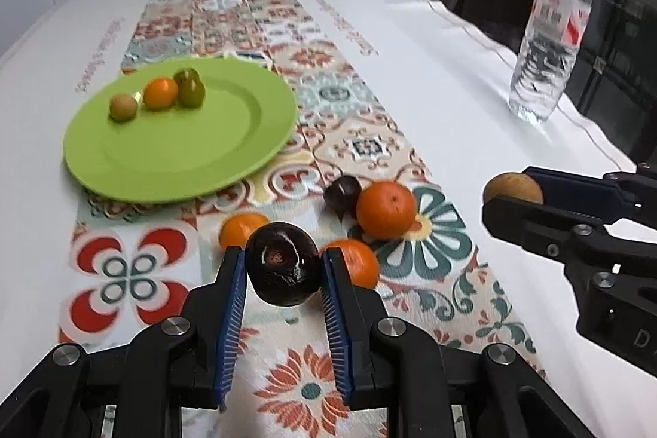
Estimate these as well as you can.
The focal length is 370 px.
- width of the dark fruit at column 281, row 259 in scene: 2.3 cm
- nearer the camera, the dark fruit at column 281, row 259 or the green plate: The dark fruit
- distance from the green plate at column 179, row 153 to the dark fruit at column 281, row 259: 21.6 cm
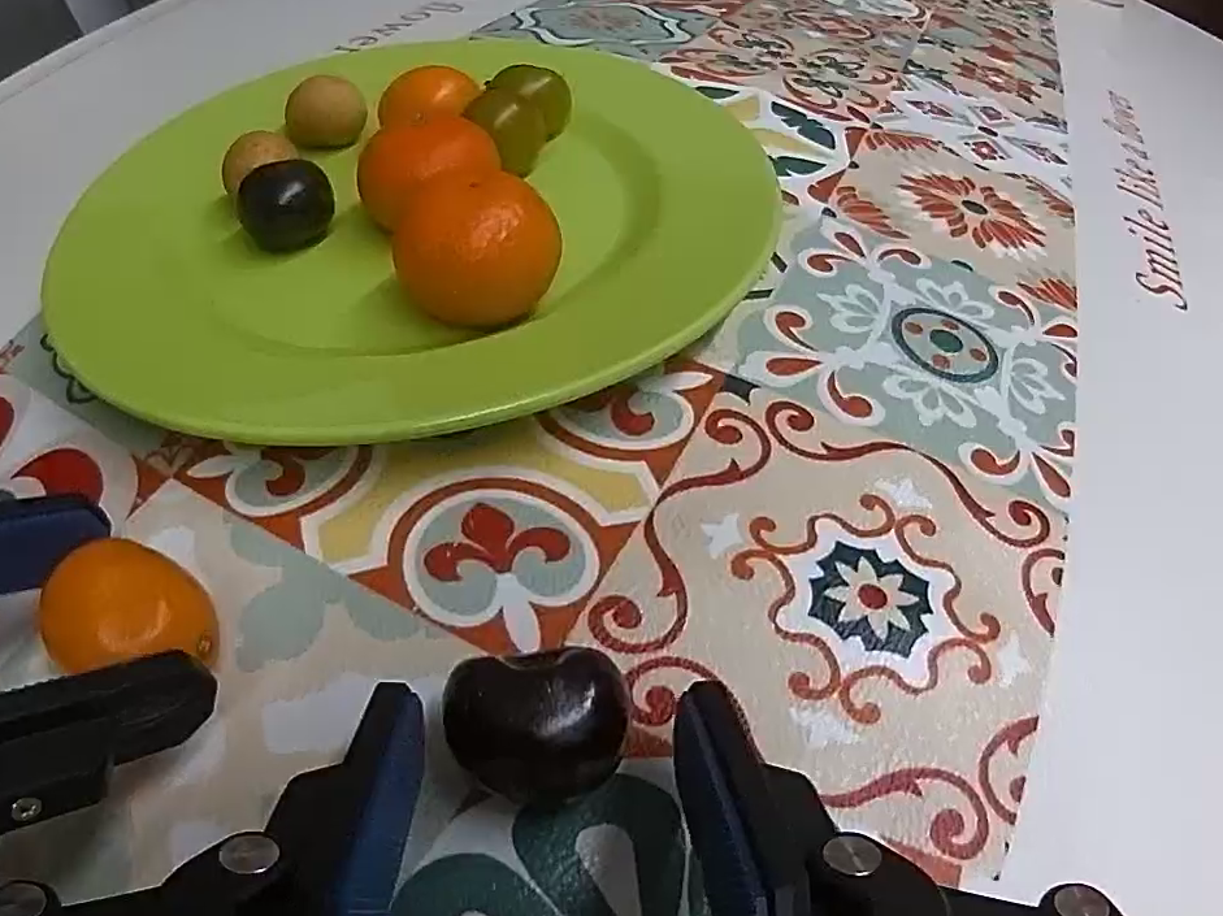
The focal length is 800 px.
- nearer the camera, the patterned tile runner or the dark fruit at column 533, row 726: The dark fruit
- distance from the patterned tile runner at column 822, row 509 to the dark fruit at column 533, row 726: 8.4 cm
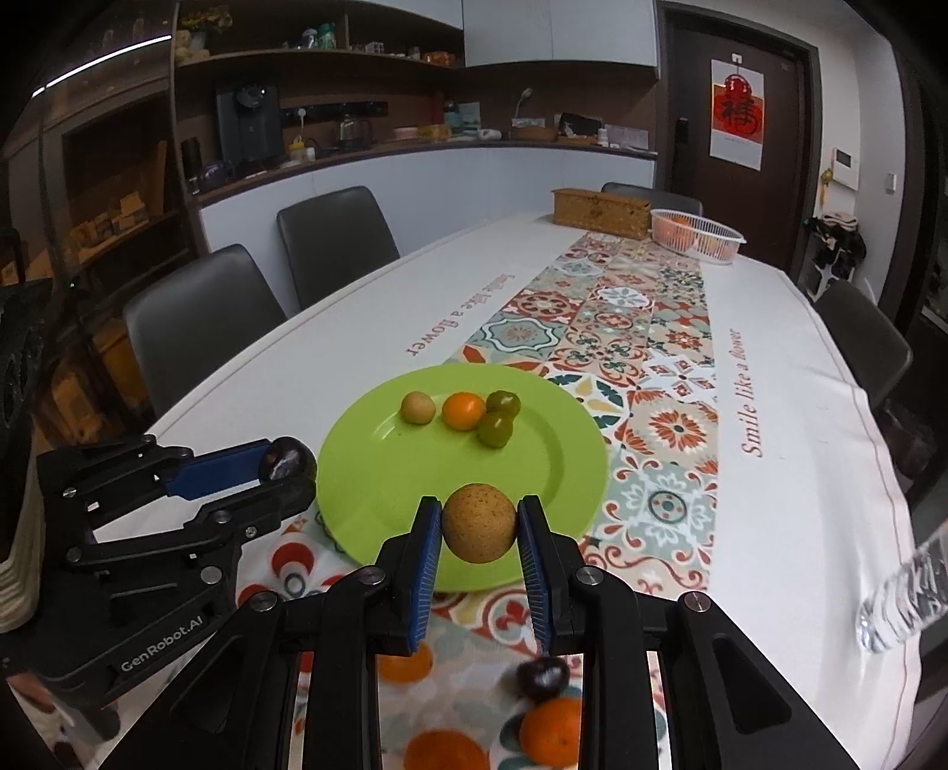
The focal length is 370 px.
- nearer the camera, the green plate or the dark round fruit at column 541, row 677: The dark round fruit
- distance from the small orange at column 462, row 410 to the dark round fruit at column 541, row 677: 20.2 cm
